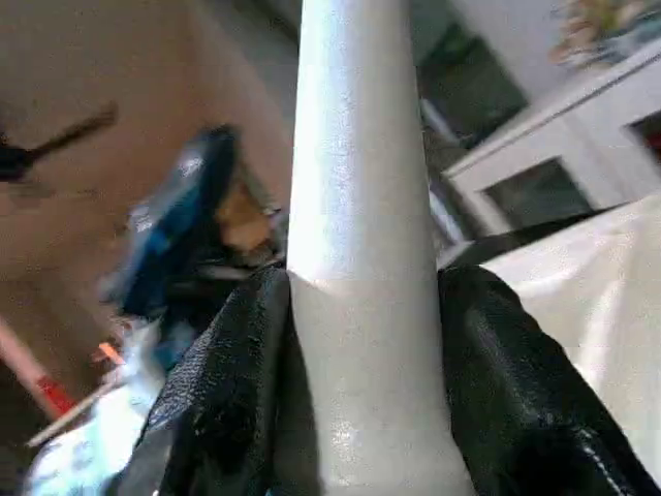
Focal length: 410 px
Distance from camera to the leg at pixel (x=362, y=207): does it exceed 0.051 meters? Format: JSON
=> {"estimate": true}
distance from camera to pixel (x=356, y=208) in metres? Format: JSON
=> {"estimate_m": 0.101}
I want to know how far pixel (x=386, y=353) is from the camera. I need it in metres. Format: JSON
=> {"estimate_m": 0.087}
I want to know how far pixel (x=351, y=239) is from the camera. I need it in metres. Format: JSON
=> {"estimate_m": 0.097}
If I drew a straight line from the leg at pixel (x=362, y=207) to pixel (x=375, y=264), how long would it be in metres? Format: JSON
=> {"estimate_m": 0.016}
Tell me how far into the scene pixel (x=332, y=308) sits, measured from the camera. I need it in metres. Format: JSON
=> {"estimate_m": 0.090}
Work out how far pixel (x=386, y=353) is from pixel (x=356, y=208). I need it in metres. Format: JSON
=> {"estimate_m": 0.036}
